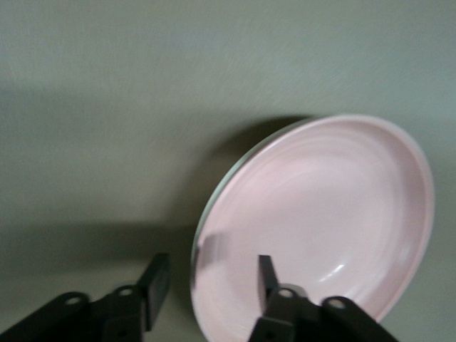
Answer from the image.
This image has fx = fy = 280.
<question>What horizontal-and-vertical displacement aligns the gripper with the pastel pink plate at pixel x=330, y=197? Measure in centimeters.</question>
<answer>8.7 cm to the right, 4.0 cm up</answer>
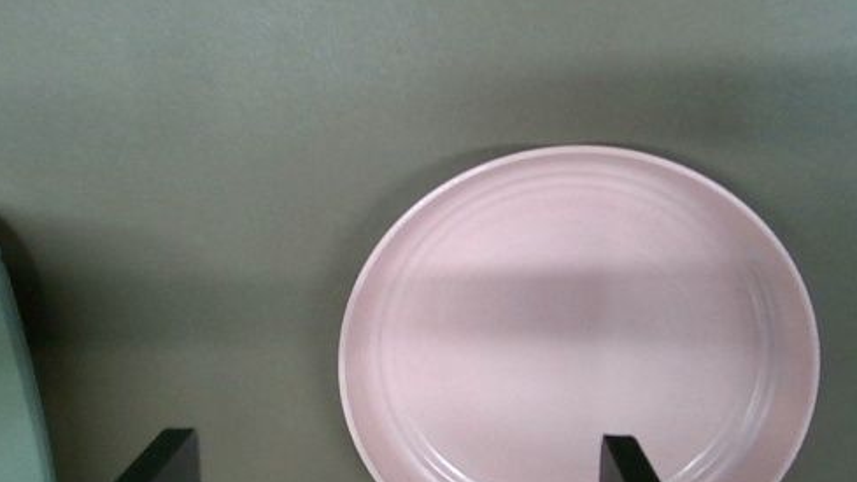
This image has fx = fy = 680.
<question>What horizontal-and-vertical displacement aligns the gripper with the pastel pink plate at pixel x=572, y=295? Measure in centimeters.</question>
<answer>6.7 cm to the right, 1.5 cm up</answer>
